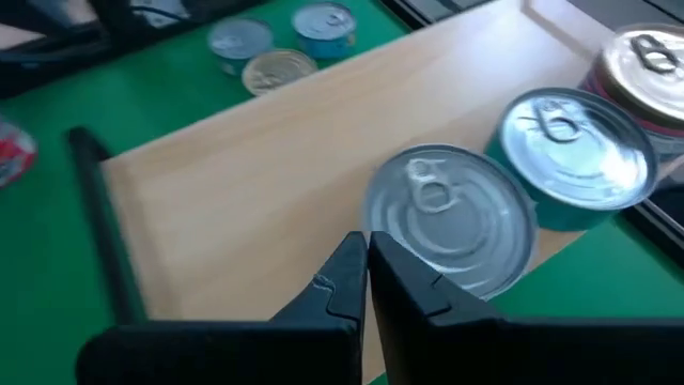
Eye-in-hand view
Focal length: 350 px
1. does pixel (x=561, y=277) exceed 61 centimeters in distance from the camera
no
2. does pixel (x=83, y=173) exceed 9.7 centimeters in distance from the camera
yes
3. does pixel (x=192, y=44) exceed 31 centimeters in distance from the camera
yes
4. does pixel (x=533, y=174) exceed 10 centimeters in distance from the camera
yes
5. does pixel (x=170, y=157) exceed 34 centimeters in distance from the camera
no
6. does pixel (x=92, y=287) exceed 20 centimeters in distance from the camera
yes
